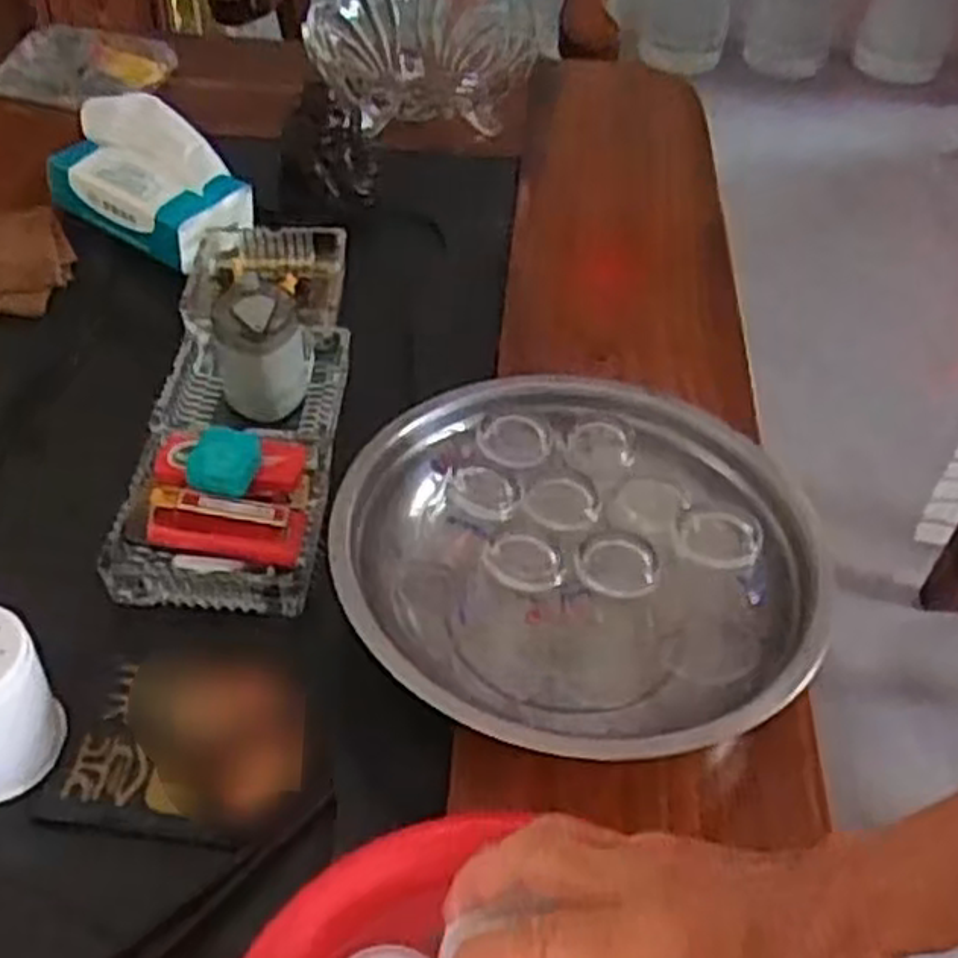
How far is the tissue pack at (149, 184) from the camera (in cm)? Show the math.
Edges: (79, 120), (253, 225)
True span ≈ 17.5 cm
Span in pixels = √((253 − 79)² + (225 − 120)²) = 203 px
Focal length ≈ 1040 px
Distance = focal length × true span ÷ span in pixels = 1040 × 17.5 ÷ 203 = 89.7 cm
